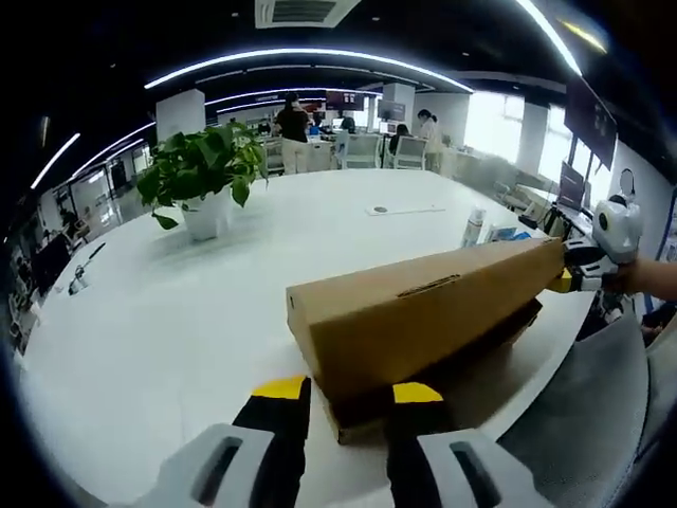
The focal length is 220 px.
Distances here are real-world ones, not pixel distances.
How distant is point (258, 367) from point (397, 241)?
387 mm

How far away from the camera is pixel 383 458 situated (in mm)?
167

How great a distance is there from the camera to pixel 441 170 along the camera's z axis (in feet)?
11.441

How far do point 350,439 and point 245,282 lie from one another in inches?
12.14

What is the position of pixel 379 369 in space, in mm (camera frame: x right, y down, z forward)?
(14, 42, 93)

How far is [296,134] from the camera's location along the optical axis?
7.449 ft

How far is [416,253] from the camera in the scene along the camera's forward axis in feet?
1.498

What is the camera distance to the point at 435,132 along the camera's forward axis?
2.765 metres

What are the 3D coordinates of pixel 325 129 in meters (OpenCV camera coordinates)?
(-0.554, -3.428, 4.417)

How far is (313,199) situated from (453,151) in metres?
3.969

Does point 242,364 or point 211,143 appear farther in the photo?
point 211,143

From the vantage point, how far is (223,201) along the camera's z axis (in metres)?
0.469

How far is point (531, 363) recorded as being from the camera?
0.781 feet

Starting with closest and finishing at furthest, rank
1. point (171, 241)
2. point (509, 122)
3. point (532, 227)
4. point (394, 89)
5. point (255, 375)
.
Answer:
point (255, 375), point (171, 241), point (532, 227), point (509, 122), point (394, 89)

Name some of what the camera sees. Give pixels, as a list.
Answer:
- shoe box (422, 318)

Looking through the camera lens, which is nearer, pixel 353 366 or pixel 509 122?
pixel 353 366

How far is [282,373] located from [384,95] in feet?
21.975

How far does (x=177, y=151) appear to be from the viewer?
31.5 cm
